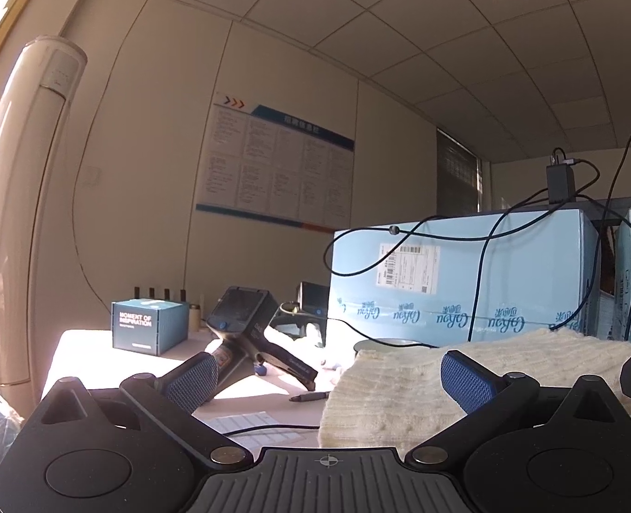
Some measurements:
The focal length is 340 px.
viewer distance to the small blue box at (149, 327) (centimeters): 61
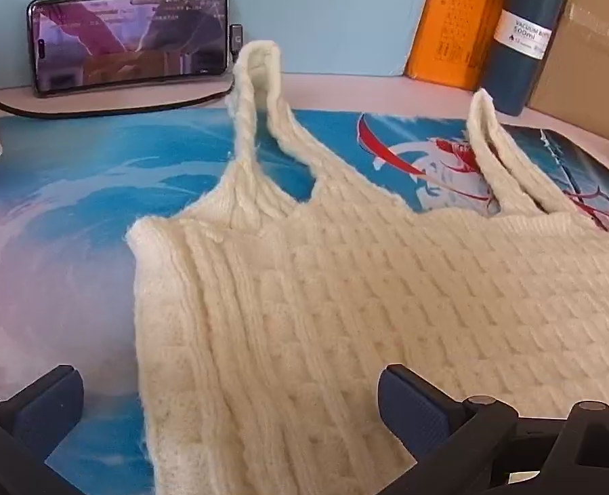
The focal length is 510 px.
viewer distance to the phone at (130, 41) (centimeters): 35
